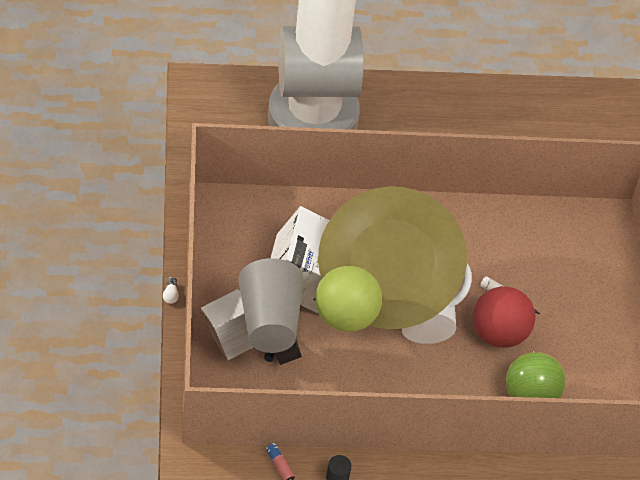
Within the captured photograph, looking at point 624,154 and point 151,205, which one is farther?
point 151,205

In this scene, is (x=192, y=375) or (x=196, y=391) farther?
(x=192, y=375)

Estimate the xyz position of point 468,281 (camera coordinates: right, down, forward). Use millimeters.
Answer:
(184, 51, 2416)

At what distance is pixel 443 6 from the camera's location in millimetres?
3766

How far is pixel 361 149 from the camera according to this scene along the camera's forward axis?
2528 millimetres

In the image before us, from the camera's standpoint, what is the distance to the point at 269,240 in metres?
2.533

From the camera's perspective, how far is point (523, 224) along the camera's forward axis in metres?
2.584

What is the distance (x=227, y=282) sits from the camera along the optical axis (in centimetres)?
248.9

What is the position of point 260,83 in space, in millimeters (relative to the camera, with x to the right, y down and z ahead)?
(-82, -216, 2693)

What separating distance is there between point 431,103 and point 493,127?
9.2cm

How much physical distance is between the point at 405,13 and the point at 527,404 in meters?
1.589

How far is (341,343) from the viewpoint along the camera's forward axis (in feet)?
8.034

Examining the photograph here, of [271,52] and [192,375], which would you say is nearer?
[192,375]

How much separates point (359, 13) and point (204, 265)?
1.339 m

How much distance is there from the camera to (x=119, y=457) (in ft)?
10.247

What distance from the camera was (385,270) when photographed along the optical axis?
2.416 metres

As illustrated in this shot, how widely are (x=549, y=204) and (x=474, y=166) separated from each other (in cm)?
12.4
